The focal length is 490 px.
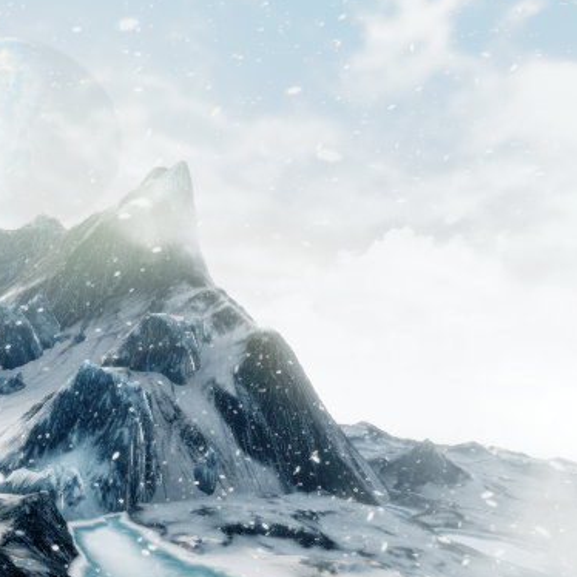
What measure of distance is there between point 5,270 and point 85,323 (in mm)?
41719

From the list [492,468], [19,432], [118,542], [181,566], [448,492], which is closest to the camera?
[181,566]

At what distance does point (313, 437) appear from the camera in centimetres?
3484

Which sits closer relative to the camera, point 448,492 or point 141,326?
point 141,326

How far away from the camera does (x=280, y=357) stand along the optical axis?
3768cm

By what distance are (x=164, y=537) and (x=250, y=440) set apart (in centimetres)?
1273

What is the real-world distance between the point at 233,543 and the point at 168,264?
34.7 meters

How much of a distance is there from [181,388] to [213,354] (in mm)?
5463

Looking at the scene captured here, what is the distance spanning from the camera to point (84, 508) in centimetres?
2003

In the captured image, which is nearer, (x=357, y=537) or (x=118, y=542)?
(x=118, y=542)

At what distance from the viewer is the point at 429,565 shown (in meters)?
21.0

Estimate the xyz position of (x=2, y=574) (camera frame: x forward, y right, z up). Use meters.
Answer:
(11.43, -6.74, -6.65)

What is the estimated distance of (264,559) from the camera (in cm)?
1854

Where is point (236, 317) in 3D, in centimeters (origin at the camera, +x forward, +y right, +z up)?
(4330, -482, -243)

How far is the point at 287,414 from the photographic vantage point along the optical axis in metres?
34.5

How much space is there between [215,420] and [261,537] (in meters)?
11.3

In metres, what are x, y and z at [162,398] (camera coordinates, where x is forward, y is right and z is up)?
(30.48, -7.96, -6.76)

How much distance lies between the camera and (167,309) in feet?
139

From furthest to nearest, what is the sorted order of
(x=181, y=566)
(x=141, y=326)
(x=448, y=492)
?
1. (x=448, y=492)
2. (x=141, y=326)
3. (x=181, y=566)

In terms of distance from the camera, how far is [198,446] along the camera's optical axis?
1122 inches

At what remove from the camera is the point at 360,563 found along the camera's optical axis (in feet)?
60.8

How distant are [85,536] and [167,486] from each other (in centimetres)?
701

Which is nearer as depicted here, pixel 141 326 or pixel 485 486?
pixel 141 326
